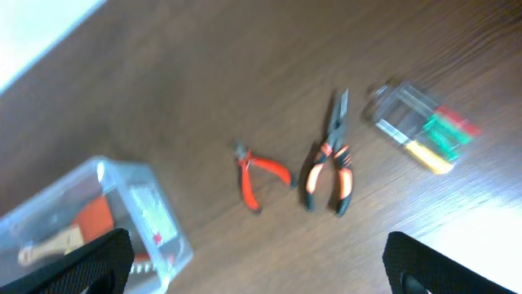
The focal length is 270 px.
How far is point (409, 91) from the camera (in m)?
0.350
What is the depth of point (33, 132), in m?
0.467
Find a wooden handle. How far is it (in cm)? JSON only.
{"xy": [66, 241], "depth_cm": 42.1}
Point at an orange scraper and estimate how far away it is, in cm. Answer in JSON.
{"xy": [93, 223], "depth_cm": 42.6}
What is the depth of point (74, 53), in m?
0.458
